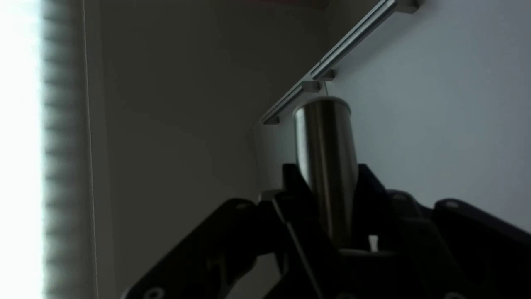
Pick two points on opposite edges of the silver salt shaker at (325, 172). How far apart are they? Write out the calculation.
Physical span ≈ 2.6 cm
Edges: (302, 176), (358, 168)
Span in the image = sqrt((358 - 302)^2 + (176 - 168)^2) = 57 px
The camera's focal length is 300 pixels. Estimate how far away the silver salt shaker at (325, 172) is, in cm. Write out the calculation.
Depth = focal length * physical span / span in the image = 300 * 2.6 / 57 = 13.7 cm
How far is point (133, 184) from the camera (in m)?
0.650
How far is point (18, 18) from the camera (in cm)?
68.7
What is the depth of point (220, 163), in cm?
73.2
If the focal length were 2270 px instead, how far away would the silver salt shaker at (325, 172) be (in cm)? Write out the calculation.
Depth = focal length * physical span / span in the image = 2270 * 2.6 / 57 = 103.5 cm
